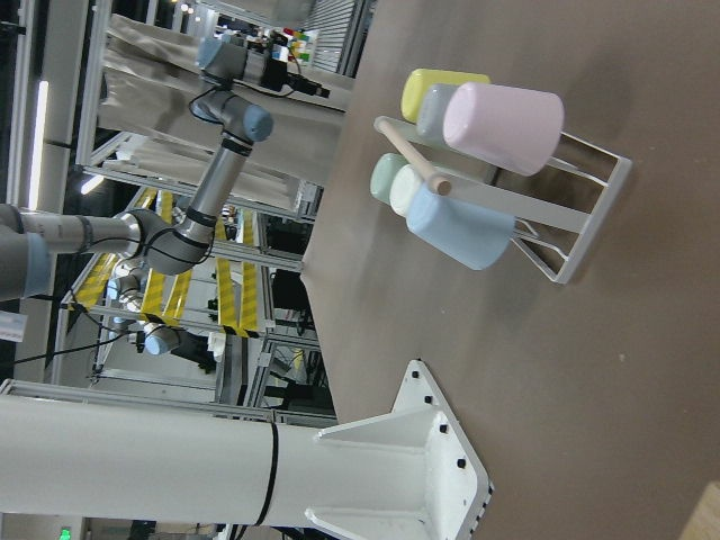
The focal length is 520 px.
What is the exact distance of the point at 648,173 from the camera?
0.45 metres

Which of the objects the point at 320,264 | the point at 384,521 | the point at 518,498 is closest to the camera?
the point at 518,498

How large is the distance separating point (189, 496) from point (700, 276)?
21.56 inches

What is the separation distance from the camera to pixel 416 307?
33.48 inches

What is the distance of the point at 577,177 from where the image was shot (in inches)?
20.90

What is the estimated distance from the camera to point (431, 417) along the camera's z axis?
0.68 meters

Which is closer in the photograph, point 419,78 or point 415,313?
point 419,78

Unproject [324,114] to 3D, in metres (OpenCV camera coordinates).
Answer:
(-0.151, -0.635, 2.142)

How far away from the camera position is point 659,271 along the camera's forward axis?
41.4 centimetres

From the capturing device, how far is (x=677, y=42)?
0.44 m

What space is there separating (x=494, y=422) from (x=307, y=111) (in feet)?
5.84

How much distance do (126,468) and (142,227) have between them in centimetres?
90.5

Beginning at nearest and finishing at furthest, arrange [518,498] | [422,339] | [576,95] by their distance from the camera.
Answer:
[518,498] → [576,95] → [422,339]

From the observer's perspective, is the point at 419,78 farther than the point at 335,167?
No

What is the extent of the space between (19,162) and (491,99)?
1.56 meters

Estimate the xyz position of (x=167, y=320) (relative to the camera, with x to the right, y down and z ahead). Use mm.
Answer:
(-931, 249, 2494)

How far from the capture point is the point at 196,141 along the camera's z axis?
2175mm

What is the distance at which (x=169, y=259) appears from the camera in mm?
1359

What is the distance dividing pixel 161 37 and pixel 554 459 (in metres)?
2.06

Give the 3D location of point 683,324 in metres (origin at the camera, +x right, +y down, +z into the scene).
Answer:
(0.240, 0.042, 0.386)

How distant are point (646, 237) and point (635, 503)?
0.21 metres

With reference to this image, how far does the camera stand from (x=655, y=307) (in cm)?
41.3

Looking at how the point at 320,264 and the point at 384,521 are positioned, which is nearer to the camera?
the point at 384,521
